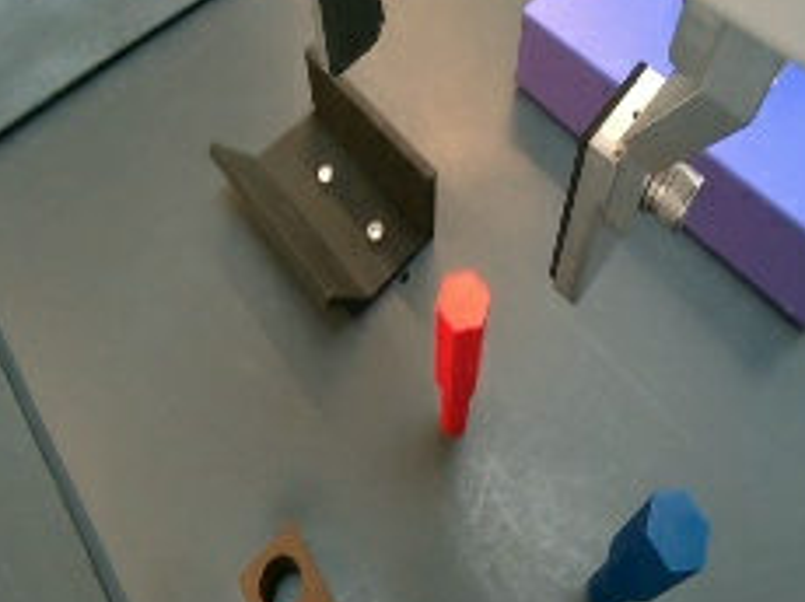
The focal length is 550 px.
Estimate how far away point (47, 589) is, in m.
0.250
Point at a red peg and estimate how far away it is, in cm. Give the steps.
Location: (460, 358)
Edge pixels: (435, 353), (481, 353)
Size in pixels = 481 - 435 = 46 px
Physical size ~ 2.0 cm
Distance from the camera = focal length * physical size / size in pixels = 550 * 2.0 / 46 = 23.9 cm
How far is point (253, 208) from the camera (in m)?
0.328
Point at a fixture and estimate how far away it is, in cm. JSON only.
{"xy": [341, 204], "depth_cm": 36.5}
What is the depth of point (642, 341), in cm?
33.0
